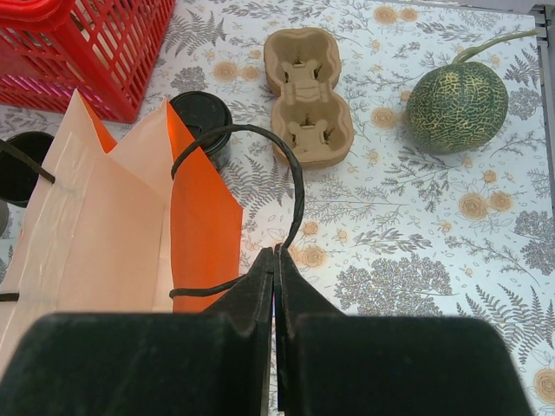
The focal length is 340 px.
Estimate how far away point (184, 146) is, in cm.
23.9
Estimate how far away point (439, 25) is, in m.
0.57
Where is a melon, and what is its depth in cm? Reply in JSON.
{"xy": [457, 106], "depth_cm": 40.0}
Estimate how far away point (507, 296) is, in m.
0.44
